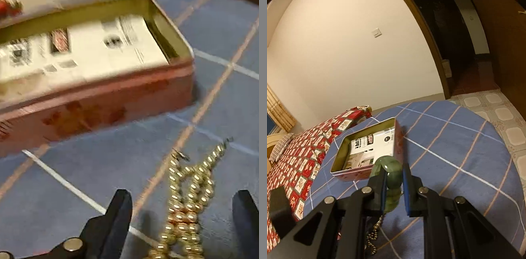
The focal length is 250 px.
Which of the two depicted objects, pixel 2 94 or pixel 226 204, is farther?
pixel 2 94

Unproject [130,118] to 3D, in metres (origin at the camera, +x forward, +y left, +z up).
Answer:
(0.194, -0.001, 0.008)

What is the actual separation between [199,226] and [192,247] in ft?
0.049

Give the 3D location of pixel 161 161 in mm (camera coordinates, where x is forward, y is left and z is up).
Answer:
(173, -22, -22)

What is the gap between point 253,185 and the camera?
0.495ft

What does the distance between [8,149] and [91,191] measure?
7.8cm

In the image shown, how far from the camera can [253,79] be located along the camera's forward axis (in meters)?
0.217

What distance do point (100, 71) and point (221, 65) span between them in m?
0.118

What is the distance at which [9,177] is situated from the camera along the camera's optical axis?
0.175 metres

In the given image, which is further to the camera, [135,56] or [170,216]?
[135,56]

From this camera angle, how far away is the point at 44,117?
6.78 inches

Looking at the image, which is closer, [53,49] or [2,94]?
[2,94]

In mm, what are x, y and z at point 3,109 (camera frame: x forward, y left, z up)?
(159, 88, 14)

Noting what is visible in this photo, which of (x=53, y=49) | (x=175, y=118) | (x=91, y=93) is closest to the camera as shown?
(x=91, y=93)

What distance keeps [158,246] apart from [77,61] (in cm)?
19.5

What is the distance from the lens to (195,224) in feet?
0.457

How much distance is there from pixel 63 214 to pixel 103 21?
0.221 meters

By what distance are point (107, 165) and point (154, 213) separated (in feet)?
0.157

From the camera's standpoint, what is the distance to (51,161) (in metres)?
0.182

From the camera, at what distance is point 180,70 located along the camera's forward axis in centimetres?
17.3

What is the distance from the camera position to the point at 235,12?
0.295m

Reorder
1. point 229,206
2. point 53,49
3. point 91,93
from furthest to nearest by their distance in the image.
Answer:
1. point 53,49
2. point 91,93
3. point 229,206

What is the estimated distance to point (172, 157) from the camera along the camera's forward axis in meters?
0.174
